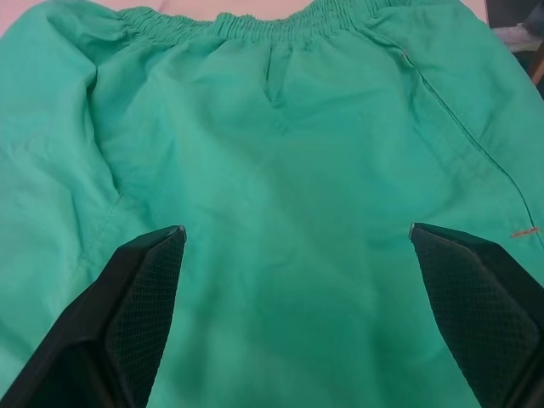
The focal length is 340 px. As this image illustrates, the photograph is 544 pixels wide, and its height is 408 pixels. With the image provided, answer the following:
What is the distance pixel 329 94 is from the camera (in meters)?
0.201

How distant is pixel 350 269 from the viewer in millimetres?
152

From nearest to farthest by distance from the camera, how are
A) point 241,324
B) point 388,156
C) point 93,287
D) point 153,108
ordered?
point 93,287, point 241,324, point 388,156, point 153,108

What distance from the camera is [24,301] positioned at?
0.175 metres

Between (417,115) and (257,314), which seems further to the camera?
(417,115)

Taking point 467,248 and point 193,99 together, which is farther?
point 193,99

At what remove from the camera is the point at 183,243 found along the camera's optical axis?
0.105m

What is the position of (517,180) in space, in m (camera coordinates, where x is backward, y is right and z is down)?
(-0.154, 0.113, -0.012)

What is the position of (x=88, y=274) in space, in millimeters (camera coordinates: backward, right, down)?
(-168, -93, 35)

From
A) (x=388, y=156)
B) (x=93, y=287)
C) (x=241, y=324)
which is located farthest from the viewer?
(x=388, y=156)

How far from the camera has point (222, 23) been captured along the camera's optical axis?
248mm

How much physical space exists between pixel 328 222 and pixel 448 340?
88 millimetres

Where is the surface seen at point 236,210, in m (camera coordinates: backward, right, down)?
(-0.173, -0.018, 0.002)

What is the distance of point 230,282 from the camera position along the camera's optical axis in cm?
15.9

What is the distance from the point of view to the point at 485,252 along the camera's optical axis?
0.240ft

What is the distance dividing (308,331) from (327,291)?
19 millimetres

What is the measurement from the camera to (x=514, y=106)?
166 mm

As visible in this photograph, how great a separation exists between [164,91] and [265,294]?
0.141m

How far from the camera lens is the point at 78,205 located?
0.608 ft

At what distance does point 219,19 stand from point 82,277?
204 mm

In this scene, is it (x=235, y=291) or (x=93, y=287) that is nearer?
(x=93, y=287)

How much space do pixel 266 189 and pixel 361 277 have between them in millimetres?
64

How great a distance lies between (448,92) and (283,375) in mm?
168
